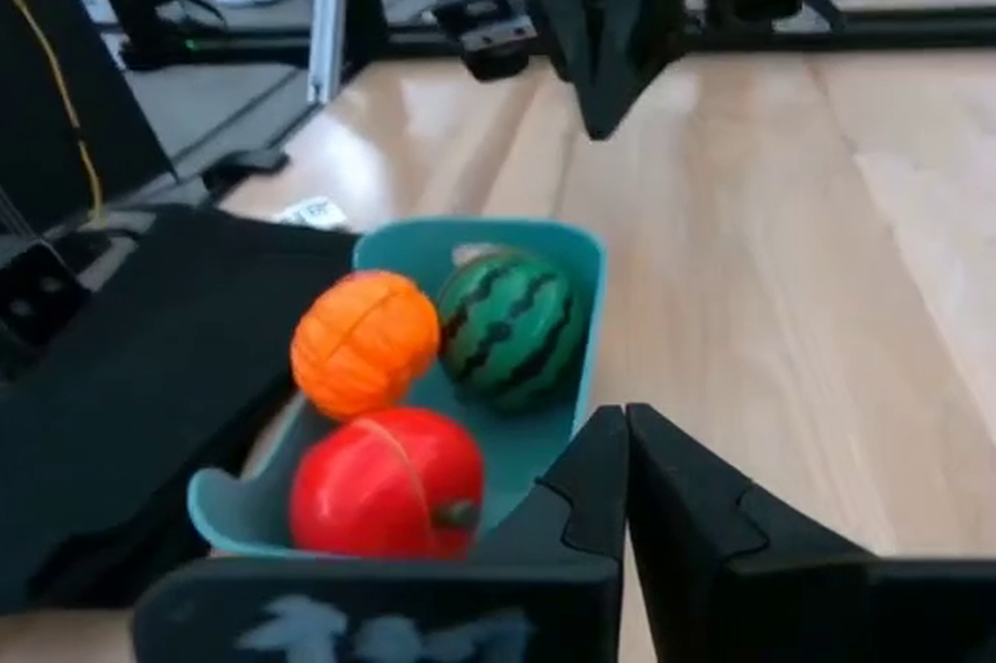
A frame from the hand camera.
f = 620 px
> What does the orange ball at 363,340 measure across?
5.1 centimetres.
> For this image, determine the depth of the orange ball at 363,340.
19.6 centimetres.
